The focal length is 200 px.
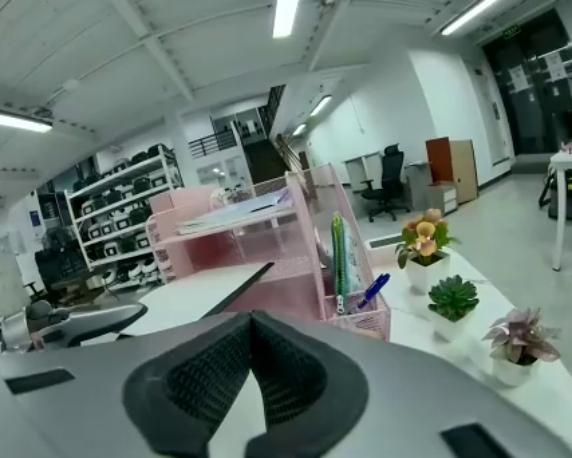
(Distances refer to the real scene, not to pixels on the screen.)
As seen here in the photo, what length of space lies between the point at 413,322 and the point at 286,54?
11.453 feet

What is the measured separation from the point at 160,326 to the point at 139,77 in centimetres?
306.4

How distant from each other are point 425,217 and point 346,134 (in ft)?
15.130

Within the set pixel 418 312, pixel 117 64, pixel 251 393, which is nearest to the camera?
pixel 251 393

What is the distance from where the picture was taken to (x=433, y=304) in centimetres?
25.9

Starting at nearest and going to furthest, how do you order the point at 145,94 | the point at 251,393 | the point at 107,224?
1. the point at 251,393
2. the point at 145,94
3. the point at 107,224

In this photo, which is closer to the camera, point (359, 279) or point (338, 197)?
point (359, 279)

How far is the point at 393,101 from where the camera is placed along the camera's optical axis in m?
2.834

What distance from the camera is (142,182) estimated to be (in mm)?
2574

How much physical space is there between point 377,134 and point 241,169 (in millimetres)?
3021

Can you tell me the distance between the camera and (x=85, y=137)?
2161 millimetres

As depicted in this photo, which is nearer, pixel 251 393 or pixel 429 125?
pixel 251 393

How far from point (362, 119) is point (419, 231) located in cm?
421.4

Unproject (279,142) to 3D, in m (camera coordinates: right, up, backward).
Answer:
(-0.135, 2.212, -4.904)

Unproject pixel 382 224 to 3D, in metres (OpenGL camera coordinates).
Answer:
(1.400, 0.053, -2.860)

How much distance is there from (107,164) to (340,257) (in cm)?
473.6

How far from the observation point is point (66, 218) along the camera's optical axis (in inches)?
108.45

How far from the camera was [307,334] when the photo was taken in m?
0.086

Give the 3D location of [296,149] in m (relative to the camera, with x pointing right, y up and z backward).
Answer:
(0.313, 2.069, -5.046)

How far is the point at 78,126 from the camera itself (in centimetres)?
195.7

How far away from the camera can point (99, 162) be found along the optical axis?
2951 millimetres

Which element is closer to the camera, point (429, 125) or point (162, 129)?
point (429, 125)

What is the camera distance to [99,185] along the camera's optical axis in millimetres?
2359
